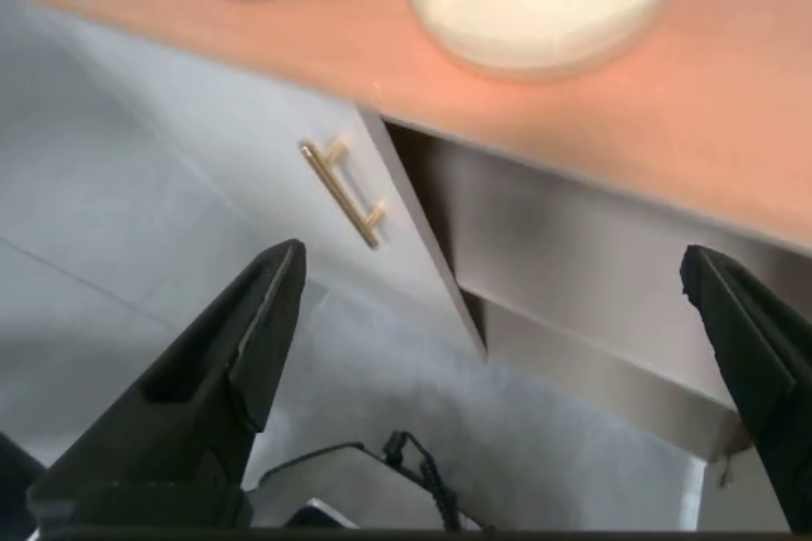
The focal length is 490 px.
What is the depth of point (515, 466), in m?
0.883
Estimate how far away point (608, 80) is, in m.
0.241
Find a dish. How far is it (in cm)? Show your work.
Location: (531, 30)
Endpoints: (435, 37), (635, 37)
Apparent size = 635 - 435 = 200 px
True size ≈ 9.8 cm
Distance from the camera = focal length × true size / apparent size = 490 × 9.8 / 200 = 24.0 cm
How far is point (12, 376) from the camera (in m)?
0.621
